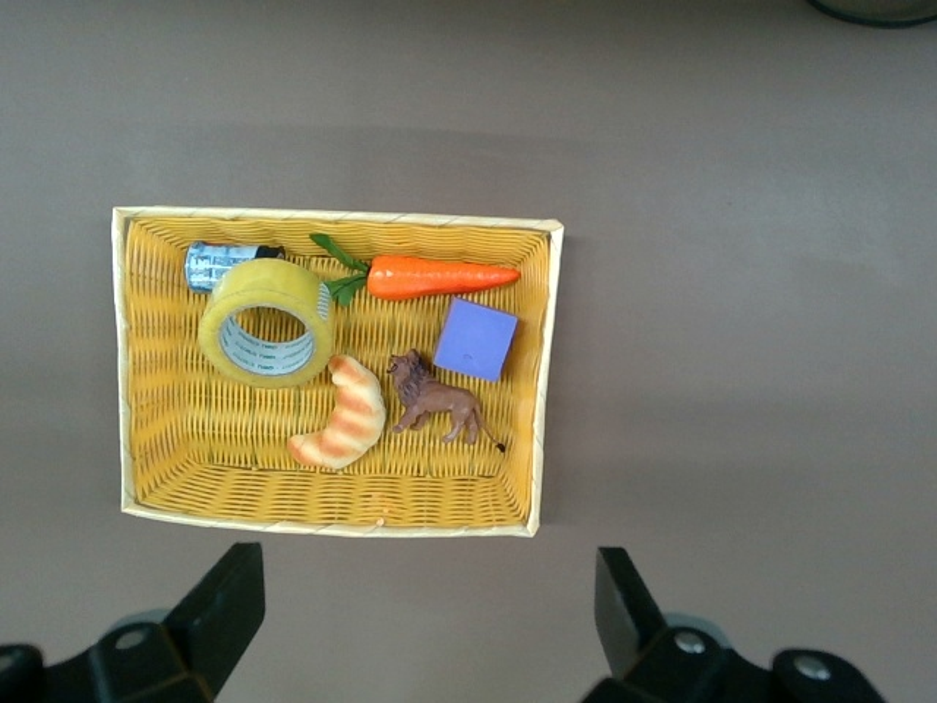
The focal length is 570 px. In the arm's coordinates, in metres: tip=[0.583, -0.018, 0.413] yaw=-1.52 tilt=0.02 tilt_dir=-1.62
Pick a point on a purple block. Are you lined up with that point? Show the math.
Purple block: at (476, 336)
Where the gripper would land: (447, 365)
Error right in the image: about 0.027 m
Error up in the image: about 0.034 m
Image right, in the arm's axes = (cos(yaw), sin(yaw)) = (cos(-1.52), sin(-1.52)) = (0.051, -0.999)
Image up, in the arm's axes = (-sin(yaw), cos(yaw)) = (0.999, 0.051)
Move = error right * image right + error up * image up = 0.027 * (0.051, -0.999) + 0.034 * (0.999, 0.051) = (0.035, -0.025) m
Target = tip + move = (0.583, -0.018) + (0.035, -0.025) = (0.618, -0.043) m
Length of the move = sqrt(0.035^2 + (-0.025)^2) = 0.043 m
Lined up (within 0.02 m)? 0.043 >= 0.02, so no
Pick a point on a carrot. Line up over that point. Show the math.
Carrot: at (391, 277)
Where the gripper would land: (447, 365)
Error right in the image: about -0.050 m
Error up in the image: about 0.087 m
Image right, in the arm's axes = (cos(yaw), sin(yaw)) = (cos(-1.52), sin(-1.52)) = (0.051, -0.999)
Image up, in the arm's axes = (-sin(yaw), cos(yaw)) = (0.999, 0.051)
Move = error right * image right + error up * image up = -0.050 * (0.051, -0.999) + 0.087 * (0.999, 0.051) = (0.084, 0.054) m
Target = tip + move = (0.583, -0.018) + (0.084, 0.054) = (0.667, 0.036) m
Length of the move = sqrt(0.084^2 + 0.054^2) = 0.100 m
Lined up before moving (within 0.02 m)? 0.100 >= 0.02, so no
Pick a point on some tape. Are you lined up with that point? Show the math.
Tape: at (278, 284)
Where the gripper would land: (447, 365)
Error right in the image: about -0.138 m
Error up in the image: about 0.081 m
Image right, in the arm's axes = (cos(yaw), sin(yaw)) = (cos(-1.52), sin(-1.52)) = (0.051, -0.999)
Image up, in the arm's axes = (-sin(yaw), cos(yaw)) = (0.999, 0.051)
Move = error right * image right + error up * image up = -0.138 * (0.051, -0.999) + 0.081 * (0.999, 0.051) = (0.074, 0.142) m
Target = tip + move = (0.583, -0.018) + (0.074, 0.142) = (0.657, 0.124) m
Length of the move = sqrt(0.074^2 + 0.142^2) = 0.160 m
Lined up (within 0.02 m)? 0.160 >= 0.02, so no
